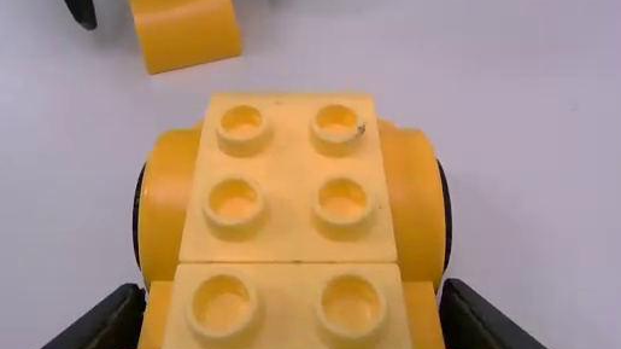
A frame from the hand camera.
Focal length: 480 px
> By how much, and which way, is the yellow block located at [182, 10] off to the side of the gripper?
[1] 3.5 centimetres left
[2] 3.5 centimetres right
1
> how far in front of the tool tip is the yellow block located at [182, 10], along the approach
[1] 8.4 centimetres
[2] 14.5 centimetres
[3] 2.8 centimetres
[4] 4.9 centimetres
1
